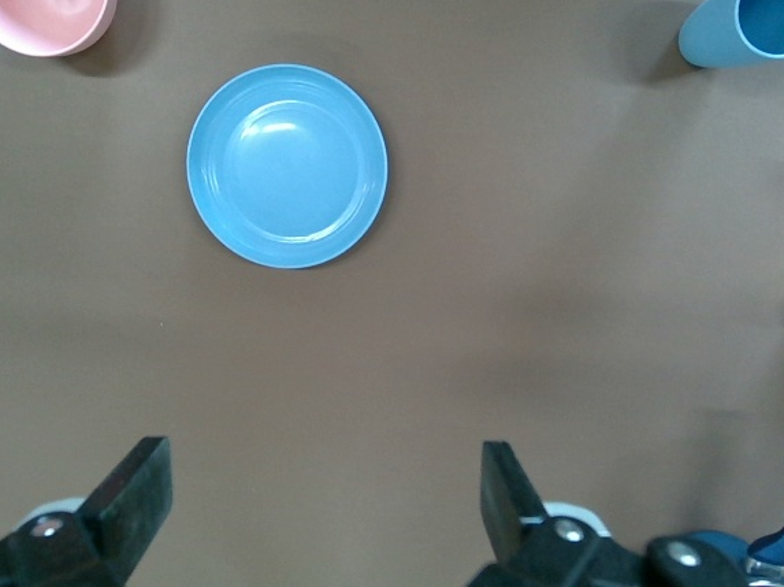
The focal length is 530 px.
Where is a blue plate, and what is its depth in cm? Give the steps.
Position in the image: (289, 167)
Edges: (287, 64), (287, 268)
Size in the image = 268 - 64 = 204 px
Real size ~ 20.2 cm
Depth = focal length * real size / size in the image = 530 * 20.2 / 204 = 52.5 cm
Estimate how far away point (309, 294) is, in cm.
56.9
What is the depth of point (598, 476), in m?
0.598
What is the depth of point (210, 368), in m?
0.586
